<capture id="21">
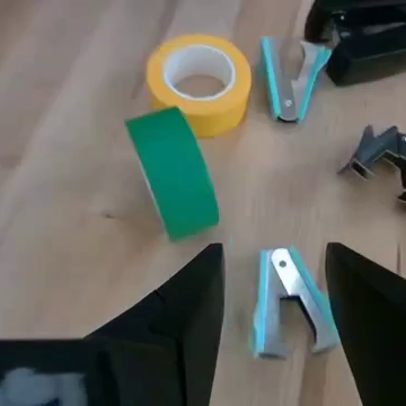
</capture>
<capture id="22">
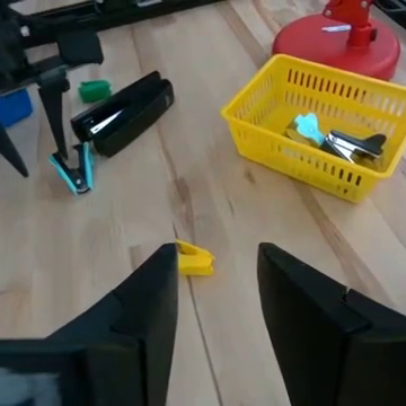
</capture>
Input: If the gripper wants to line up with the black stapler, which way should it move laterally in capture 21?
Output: right
